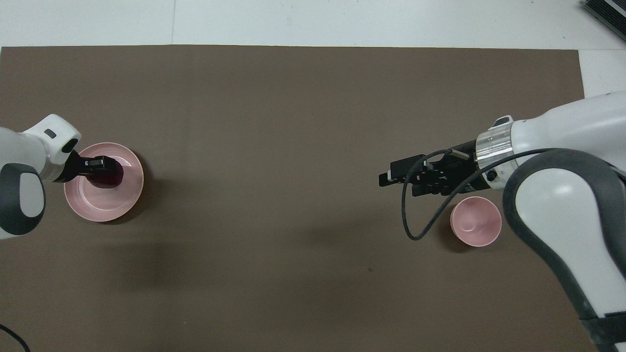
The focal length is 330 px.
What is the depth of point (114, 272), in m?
0.832
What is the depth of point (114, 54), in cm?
92.7
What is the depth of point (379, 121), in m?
0.903
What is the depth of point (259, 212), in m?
0.863
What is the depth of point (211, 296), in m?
0.836
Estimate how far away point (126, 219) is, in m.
0.852
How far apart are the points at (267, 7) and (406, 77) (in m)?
0.441
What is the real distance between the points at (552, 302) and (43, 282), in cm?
127.0
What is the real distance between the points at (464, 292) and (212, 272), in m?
0.639
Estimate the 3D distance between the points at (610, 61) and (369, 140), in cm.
70.9
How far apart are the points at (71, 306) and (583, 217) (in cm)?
102.1
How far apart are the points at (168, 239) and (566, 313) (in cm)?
101.9
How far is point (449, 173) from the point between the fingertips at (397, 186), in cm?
12.9
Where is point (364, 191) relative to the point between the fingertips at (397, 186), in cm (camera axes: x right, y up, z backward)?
-2.1, -2.2, -26.3
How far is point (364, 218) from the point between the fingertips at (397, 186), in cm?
27.0
